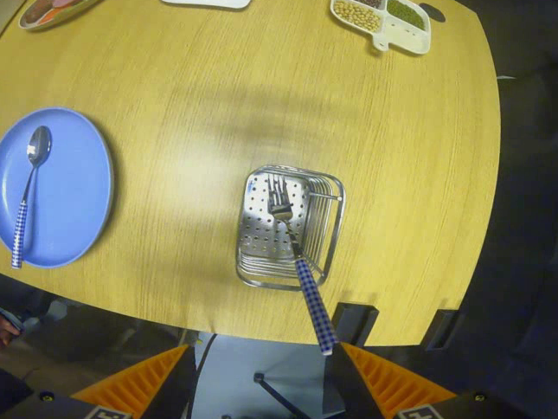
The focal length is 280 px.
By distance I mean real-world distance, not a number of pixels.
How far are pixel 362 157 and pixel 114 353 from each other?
50.3 cm

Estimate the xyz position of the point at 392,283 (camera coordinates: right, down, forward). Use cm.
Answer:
(14.9, 10.7, 33.7)

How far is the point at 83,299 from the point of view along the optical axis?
0.923ft

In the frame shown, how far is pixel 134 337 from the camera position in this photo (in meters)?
0.443

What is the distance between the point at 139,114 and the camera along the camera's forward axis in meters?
0.273

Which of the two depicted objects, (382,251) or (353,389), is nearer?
(353,389)

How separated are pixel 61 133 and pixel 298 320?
39.0cm

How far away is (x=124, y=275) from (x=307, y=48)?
381 mm

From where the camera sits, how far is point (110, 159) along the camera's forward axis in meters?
0.251

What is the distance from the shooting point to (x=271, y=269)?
30.8 cm

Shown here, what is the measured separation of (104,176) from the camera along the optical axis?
26.2 cm

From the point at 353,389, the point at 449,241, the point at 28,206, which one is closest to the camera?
the point at 353,389

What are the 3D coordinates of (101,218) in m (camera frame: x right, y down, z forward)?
(-0.186, 0.006, 0.258)

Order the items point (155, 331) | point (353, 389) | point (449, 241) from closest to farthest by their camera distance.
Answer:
point (353, 389), point (449, 241), point (155, 331)

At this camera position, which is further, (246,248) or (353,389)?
(246,248)

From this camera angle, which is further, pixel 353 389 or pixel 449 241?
pixel 449 241

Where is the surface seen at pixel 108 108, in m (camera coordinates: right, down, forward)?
(-0.192, -0.140, 0.266)

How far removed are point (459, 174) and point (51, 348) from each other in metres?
0.699

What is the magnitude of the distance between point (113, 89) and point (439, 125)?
1.353 feet

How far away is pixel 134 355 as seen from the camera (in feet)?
1.217

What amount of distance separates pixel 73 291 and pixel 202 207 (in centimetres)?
21.6

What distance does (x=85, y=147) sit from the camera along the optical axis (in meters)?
0.257

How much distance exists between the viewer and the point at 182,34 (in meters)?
0.270
